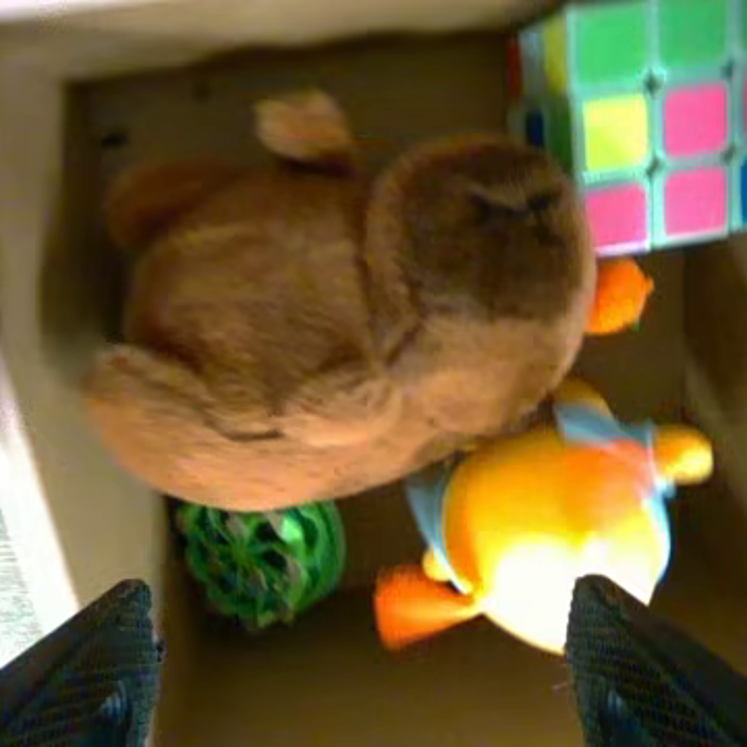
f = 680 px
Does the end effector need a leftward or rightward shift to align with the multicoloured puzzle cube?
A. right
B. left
A.

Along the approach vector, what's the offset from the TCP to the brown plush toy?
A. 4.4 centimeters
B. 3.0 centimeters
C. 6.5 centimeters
C.

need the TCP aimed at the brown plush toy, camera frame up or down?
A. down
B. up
B.

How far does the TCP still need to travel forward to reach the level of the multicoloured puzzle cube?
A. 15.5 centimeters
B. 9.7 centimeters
B.

